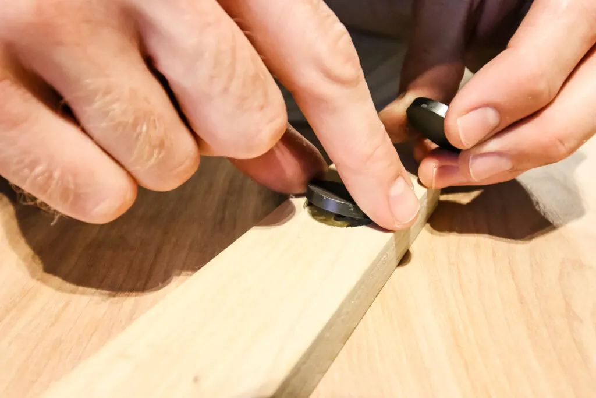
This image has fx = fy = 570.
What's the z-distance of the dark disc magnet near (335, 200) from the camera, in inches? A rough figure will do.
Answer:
approx. 6 inches
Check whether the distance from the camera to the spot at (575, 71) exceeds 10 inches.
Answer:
no
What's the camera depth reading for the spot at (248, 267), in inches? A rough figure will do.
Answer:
approx. 6 inches
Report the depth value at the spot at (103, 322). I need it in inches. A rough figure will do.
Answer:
approx. 6 inches
